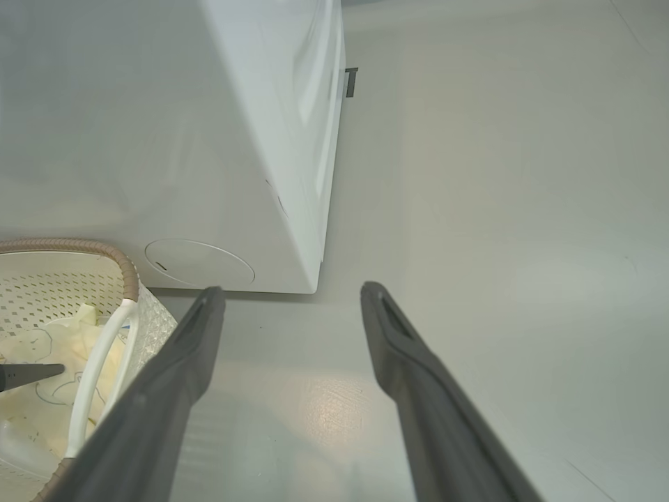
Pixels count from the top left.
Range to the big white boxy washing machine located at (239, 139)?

0.184 metres

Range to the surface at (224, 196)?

0.230 metres

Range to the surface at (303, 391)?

0.341 metres

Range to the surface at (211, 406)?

0.342 metres

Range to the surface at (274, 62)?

0.211 metres

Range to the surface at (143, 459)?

0.055 metres

